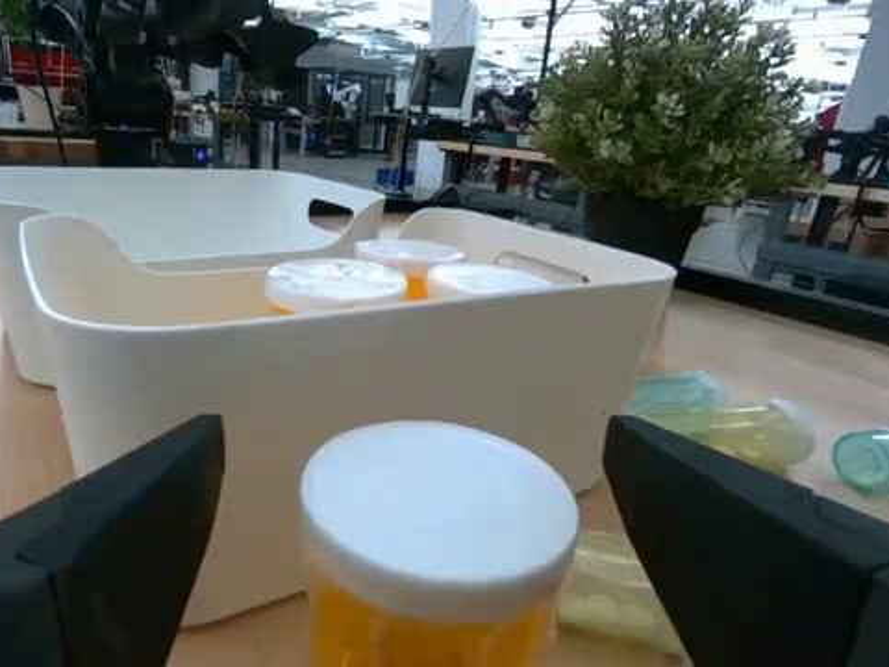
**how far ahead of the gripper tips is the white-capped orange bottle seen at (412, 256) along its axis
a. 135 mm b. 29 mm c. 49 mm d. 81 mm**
a

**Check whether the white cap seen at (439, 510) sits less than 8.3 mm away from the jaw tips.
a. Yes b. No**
b

